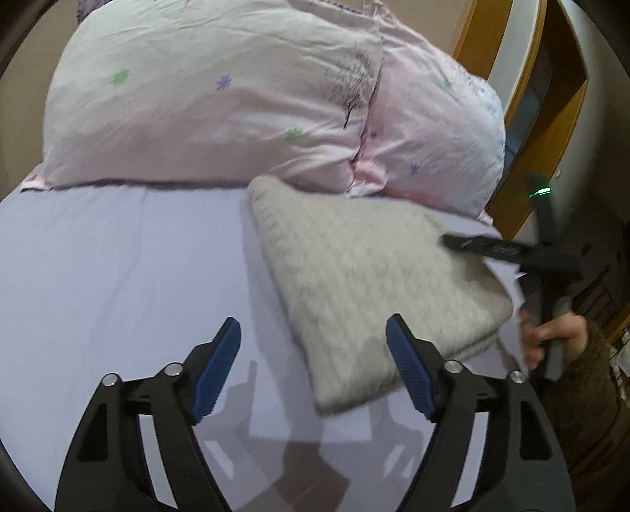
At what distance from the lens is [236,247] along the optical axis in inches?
9.47

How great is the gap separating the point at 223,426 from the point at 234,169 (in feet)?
0.92

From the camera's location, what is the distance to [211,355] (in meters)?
0.08

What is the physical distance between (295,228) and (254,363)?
0.11 m

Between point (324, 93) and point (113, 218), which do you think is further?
point (324, 93)

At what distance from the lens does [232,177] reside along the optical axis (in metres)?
0.29

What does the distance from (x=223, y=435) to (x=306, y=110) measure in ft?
1.08

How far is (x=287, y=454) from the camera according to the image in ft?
0.39

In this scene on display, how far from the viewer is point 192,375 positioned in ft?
0.23

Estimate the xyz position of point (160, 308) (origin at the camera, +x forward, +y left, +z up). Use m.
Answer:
(0.164, 0.125, -0.043)

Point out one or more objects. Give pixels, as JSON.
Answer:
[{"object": "lilac bed sheet", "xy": [99, 276]}, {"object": "cream knitted garment", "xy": [366, 276]}]

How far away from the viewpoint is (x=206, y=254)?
0.729ft

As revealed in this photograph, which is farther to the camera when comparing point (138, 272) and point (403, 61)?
point (403, 61)

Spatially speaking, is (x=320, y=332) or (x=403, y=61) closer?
(x=320, y=332)

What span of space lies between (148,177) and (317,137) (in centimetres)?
22.2

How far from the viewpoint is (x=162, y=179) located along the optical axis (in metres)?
0.26

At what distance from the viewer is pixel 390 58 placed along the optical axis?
29.3cm

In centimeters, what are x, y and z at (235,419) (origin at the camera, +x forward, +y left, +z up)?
(12.7, 5.2, -10.8)
